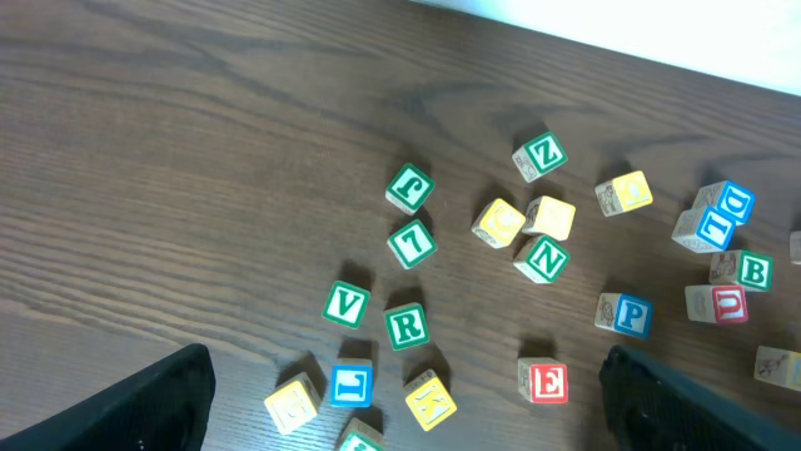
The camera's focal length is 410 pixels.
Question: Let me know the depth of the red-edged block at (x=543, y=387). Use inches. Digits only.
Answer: 12.6

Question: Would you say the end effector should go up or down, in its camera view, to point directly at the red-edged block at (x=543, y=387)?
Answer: down

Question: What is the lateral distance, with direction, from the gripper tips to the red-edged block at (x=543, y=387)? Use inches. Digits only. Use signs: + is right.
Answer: 4.4

